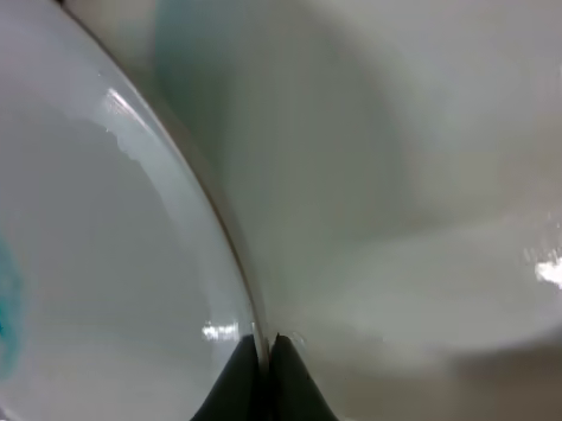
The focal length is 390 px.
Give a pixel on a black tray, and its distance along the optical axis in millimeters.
No black tray visible.
Is the gripper going to be short of the smeared plate located at (33, 237) even after moving 80 millimetres in the direction it points?
Nope.
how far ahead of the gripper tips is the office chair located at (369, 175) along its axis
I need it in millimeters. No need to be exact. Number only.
Office chair not found.
